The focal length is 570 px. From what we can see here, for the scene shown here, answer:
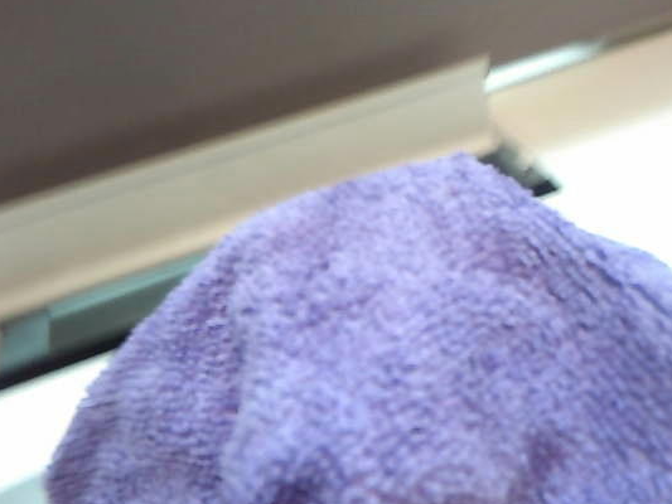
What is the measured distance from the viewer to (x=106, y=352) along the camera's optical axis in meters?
0.33

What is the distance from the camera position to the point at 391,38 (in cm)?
41.4

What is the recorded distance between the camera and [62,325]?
13.80 inches

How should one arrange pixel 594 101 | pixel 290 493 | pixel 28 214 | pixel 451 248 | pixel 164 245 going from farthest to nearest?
pixel 594 101 > pixel 164 245 > pixel 28 214 > pixel 451 248 > pixel 290 493

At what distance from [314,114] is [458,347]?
321mm

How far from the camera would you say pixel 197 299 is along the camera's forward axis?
0.14 m

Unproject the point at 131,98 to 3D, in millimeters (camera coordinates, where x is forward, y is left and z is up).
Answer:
(376, 133, 100)

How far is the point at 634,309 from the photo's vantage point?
0.330 ft

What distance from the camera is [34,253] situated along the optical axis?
374 millimetres

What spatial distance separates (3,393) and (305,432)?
295 mm

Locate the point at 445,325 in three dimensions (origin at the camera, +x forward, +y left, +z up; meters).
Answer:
(0.095, -0.018, -0.012)

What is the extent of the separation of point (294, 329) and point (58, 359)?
28.1 cm

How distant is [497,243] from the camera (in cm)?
10.4

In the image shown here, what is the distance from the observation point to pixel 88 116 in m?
0.37

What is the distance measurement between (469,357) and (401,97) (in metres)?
0.34

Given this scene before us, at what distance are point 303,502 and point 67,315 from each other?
31.8cm

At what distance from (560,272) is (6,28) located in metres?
0.34

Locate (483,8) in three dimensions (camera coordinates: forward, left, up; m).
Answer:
(0.427, -0.110, 0.183)

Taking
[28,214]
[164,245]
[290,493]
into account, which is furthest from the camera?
[164,245]

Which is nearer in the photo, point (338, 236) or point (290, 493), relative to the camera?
point (290, 493)

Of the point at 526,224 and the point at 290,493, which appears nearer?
the point at 290,493

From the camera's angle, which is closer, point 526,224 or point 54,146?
point 526,224

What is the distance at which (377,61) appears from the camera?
0.42 metres
